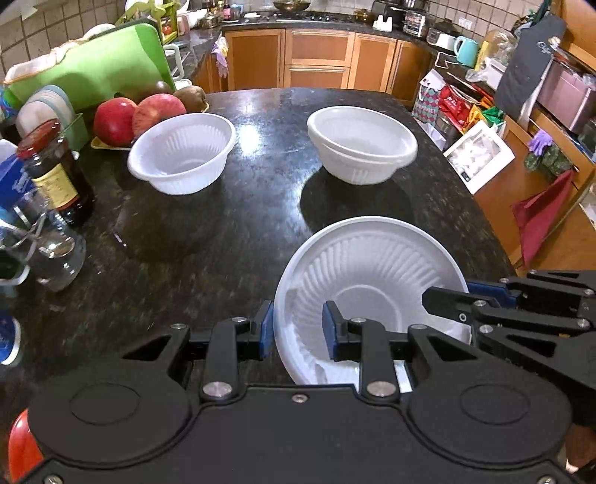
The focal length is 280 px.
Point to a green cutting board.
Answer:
(93, 70)

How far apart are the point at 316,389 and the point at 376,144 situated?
0.352 meters

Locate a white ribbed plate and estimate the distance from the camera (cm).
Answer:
[372,268], 19.2 cm

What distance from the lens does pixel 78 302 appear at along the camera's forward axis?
0.219m

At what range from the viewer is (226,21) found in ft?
5.827

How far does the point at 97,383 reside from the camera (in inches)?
2.03

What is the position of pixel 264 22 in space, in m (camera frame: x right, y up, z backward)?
(-0.317, 1.843, -1.747)

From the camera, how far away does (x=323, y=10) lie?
6.848 ft

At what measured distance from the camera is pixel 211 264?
0.260 metres

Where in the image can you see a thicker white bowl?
(361,145)

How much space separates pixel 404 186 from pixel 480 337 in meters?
0.275

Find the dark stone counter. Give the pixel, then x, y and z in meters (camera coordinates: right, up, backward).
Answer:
[242, 223], at (-0.064, 0.023, -0.293)

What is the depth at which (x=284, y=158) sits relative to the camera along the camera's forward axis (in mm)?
363

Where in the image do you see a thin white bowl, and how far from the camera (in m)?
(183, 152), 0.332 m

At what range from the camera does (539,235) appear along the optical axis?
1.035 metres

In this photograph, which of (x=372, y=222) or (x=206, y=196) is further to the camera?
(x=206, y=196)

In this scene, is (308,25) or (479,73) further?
(308,25)

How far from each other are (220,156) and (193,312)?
15.6cm

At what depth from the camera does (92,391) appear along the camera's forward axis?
0.048m

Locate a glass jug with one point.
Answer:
(48,249)

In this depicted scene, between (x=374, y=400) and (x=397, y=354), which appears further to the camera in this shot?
(x=397, y=354)

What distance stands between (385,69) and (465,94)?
982mm

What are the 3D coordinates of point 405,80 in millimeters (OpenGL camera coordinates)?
(1038, 1641, -2309)
